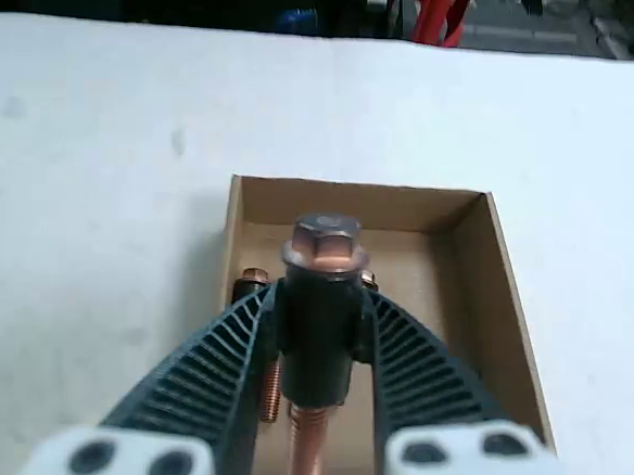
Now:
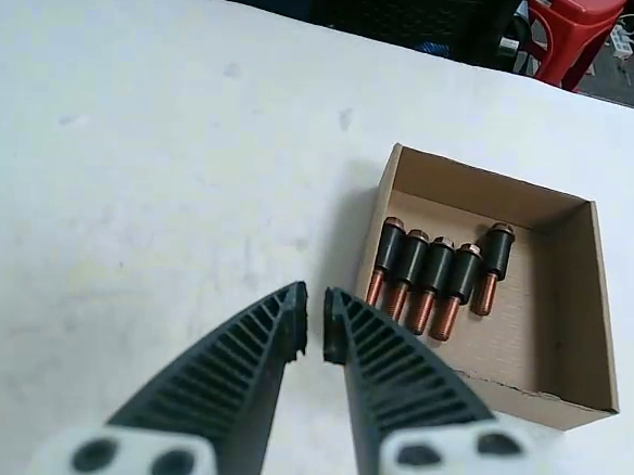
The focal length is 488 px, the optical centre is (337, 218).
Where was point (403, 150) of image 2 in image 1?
[243, 181]
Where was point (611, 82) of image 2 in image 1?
[493, 11]
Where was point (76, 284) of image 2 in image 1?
out of view
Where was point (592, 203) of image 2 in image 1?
[488, 194]
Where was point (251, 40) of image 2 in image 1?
[35, 60]
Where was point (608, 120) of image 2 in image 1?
[491, 75]
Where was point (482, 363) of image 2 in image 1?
hidden
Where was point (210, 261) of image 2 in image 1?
[7, 397]
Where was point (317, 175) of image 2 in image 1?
[148, 227]
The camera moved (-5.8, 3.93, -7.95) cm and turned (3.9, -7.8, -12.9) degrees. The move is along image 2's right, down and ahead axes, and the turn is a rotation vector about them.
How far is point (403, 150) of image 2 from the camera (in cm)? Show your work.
Same point in image 1: (243, 181)
Lens distortion: small
Without the rotation = (243, 181) rotated by (-3.9, 7.8, 12.9) degrees = (317, 202)
Shift in x = 317 − 403 = -86 px
Pixels from centre = 317 − 337 = -20 px
Depth = (focal length × move right − pixels from centre × move ahead) / shift = (488 × (-5.8) − (-20) × (-7.95)) / (-86) = (-2830.4 − 159) / (-86) = -2989.4 / (-86) = 34.8 cm
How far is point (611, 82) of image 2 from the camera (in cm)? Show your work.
Same point in image 1: (493, 11)
Lens distortion: small
Without the rotation = (493, 11) rotated by (-3.9, 7.8, 12.9) degrees = (606, 86)
Shift in x = 606 − 611 = -5 px, too small to triangulate
Estimated depth ≈ 172.0 cm
